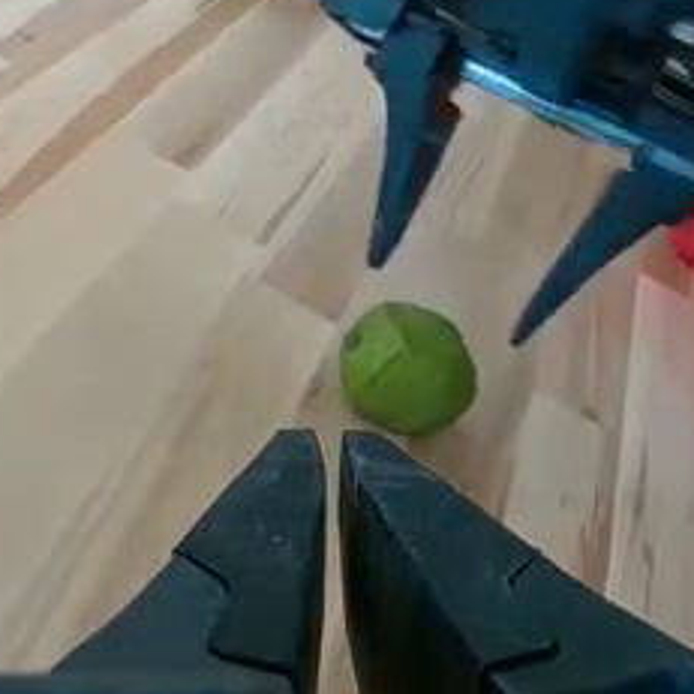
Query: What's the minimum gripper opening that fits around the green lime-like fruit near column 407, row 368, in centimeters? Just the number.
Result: 5.0
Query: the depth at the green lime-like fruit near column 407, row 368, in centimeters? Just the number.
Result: 36.3
